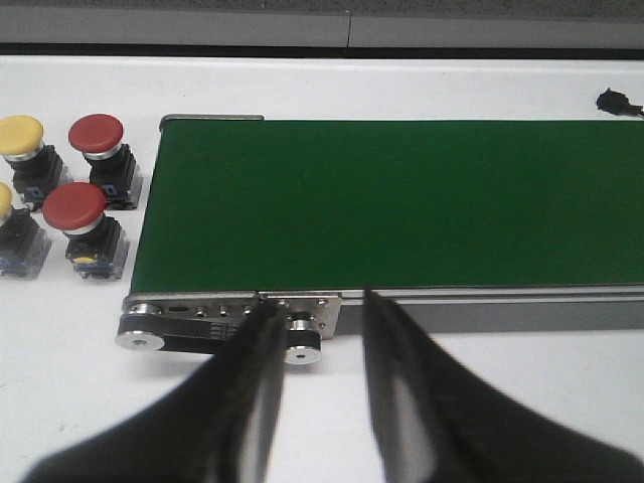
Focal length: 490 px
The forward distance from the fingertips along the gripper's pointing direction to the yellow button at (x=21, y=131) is 27.4 cm.
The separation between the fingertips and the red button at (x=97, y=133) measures 31.9 cm.
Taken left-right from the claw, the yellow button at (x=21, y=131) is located 21.8 cm left.
